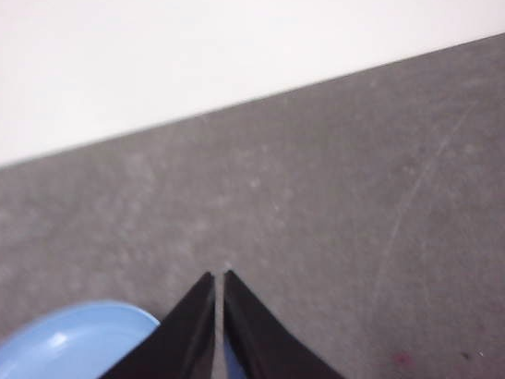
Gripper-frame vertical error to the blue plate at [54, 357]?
7.4 inches down
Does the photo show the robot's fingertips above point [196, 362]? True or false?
True
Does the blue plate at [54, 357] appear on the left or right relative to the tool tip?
Left
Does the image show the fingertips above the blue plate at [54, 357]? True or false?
True
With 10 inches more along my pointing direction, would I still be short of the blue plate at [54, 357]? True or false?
False
